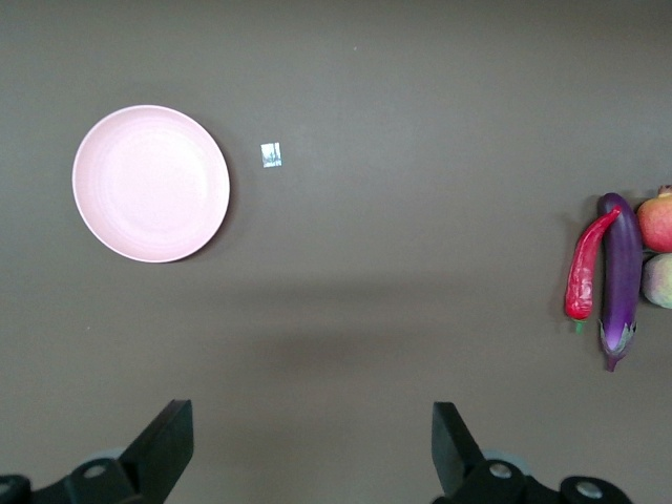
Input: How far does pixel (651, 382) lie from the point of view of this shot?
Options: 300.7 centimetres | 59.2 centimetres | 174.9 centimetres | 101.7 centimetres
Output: 59.2 centimetres
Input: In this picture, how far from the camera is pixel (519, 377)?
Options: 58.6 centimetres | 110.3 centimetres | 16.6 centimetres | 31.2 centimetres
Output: 58.6 centimetres
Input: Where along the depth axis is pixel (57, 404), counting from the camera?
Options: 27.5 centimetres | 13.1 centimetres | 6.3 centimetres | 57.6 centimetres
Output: 57.6 centimetres
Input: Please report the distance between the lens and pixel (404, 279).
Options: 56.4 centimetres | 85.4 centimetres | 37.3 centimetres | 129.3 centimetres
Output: 56.4 centimetres
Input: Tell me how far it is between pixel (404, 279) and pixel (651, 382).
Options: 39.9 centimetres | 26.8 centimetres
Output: 39.9 centimetres
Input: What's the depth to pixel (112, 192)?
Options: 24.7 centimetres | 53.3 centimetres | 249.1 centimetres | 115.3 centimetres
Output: 53.3 centimetres
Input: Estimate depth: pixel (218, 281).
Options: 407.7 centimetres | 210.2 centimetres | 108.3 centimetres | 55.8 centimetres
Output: 55.8 centimetres
